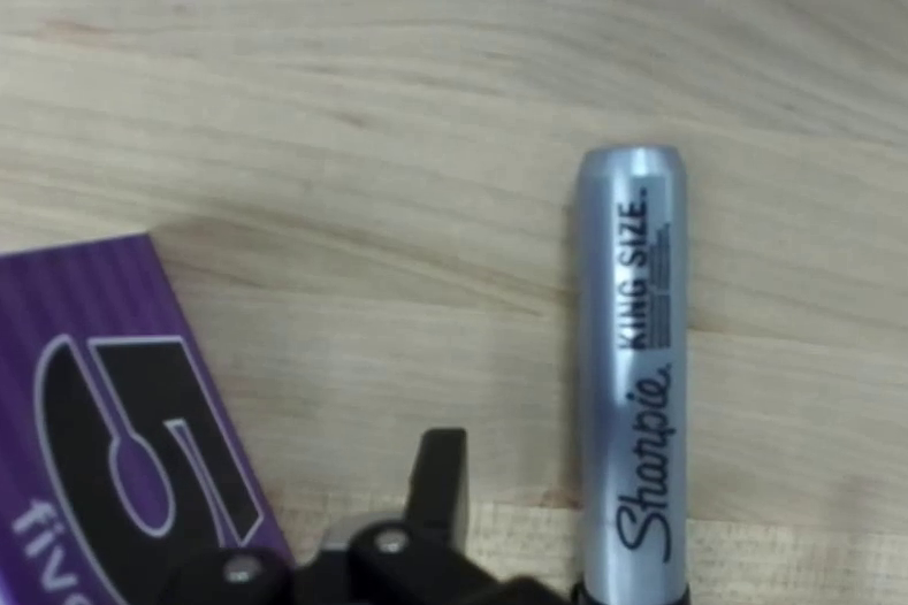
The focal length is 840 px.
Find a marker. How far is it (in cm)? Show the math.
Location: (635, 361)
Edges: (577, 396), (686, 396)
Size in pixels = 686 - 577 = 109 px
True size ≈ 2.2 cm
Depth = focal length · true size / size in pixels = 840 · 2.2 / 109 = 17.0 cm
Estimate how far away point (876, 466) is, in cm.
18.8
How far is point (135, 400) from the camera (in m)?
0.139
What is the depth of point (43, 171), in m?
0.164
